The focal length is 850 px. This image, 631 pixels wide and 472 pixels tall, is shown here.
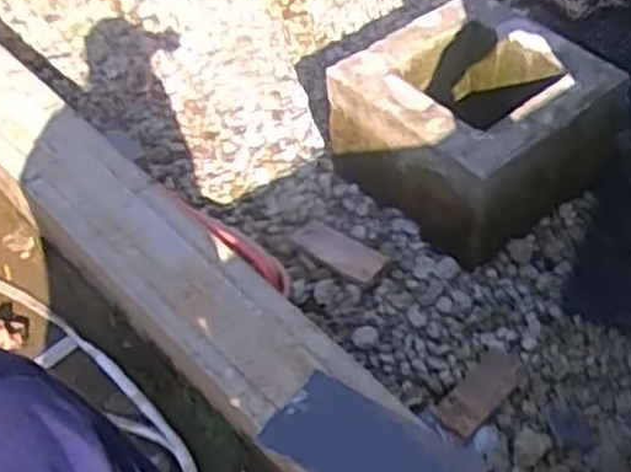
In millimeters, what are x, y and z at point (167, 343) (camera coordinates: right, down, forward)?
(-280, 208, 1662)

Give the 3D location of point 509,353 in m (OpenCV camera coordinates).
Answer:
(0.409, 0.247, 1.747)

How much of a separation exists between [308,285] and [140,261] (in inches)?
15.95

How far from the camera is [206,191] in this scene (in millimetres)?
2201

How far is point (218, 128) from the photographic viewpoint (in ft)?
7.702

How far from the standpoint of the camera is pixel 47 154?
1965 millimetres

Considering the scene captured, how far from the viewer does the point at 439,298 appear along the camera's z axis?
6.159ft

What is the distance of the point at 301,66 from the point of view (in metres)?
2.471

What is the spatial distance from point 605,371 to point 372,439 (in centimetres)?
61.3

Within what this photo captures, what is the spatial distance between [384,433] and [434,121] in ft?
2.428

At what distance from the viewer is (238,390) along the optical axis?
1.487 meters

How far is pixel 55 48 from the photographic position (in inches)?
104.47

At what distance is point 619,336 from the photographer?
176.7 cm

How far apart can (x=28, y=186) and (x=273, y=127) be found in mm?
676

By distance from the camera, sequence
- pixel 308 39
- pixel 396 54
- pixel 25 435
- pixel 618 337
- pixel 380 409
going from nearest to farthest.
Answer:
pixel 25 435
pixel 380 409
pixel 618 337
pixel 396 54
pixel 308 39

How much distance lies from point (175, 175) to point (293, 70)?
50.3 centimetres

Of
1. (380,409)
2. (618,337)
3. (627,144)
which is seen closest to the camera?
(380,409)

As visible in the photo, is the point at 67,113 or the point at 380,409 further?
the point at 67,113

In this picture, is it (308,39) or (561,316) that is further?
(308,39)

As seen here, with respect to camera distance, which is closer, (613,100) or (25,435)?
(25,435)

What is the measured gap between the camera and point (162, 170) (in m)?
2.250

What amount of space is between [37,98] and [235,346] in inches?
33.37

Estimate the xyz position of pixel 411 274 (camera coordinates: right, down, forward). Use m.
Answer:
(0.222, 0.089, 1.937)
